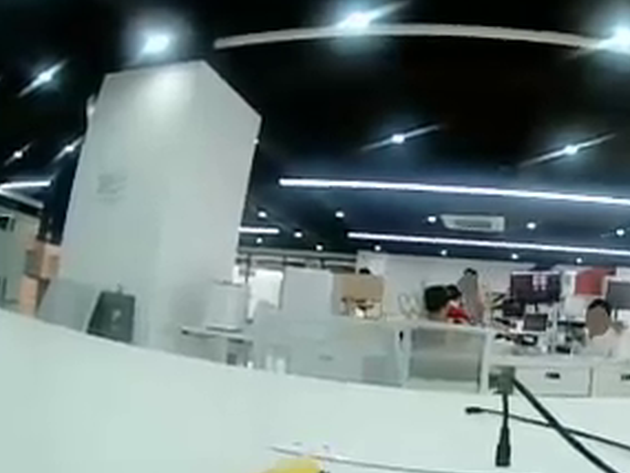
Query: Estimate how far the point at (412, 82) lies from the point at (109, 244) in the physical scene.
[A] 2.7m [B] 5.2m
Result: [A] 2.7m
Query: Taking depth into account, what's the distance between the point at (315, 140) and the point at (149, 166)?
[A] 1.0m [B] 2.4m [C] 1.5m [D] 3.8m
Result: [B] 2.4m
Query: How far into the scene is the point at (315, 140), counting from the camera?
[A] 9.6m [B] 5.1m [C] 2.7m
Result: [B] 5.1m
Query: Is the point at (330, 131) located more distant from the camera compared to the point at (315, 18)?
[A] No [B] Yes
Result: [B] Yes
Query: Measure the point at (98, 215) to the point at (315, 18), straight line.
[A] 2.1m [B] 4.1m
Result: [A] 2.1m
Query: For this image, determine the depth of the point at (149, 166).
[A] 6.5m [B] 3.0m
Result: [B] 3.0m
